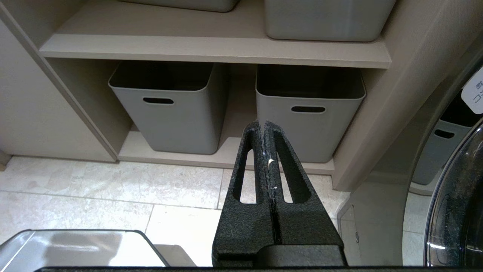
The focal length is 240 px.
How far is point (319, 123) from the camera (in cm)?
61.6
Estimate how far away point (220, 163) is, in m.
0.804
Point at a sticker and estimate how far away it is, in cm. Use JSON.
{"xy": [472, 95], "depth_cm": 26.7}
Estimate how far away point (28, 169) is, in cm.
84.0
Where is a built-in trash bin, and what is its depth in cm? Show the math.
Position in the image: (291, 105)
Opposite edges: (257, 112), (352, 115)
Apparent size = sqrt((352 - 257)^2 + (115 - 112)^2) = 95 px
True size: about 22.9 cm
Distance from the camera = focal length * true size / apparent size = 240 * 22.9 / 95 = 57.9 cm
